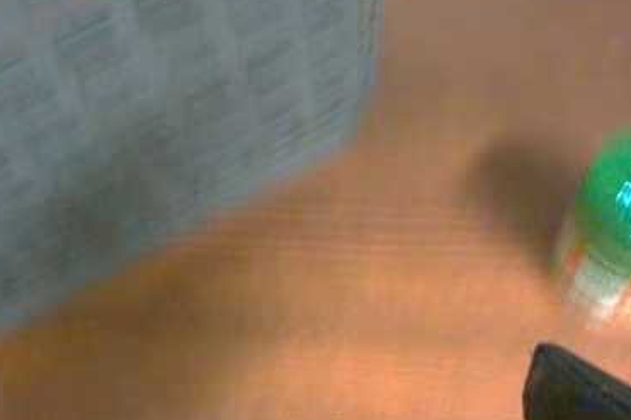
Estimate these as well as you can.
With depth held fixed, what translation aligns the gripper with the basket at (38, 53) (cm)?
left by 8.1 centimetres, then up by 2.4 centimetres
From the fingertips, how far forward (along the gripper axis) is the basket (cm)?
14.2 centimetres
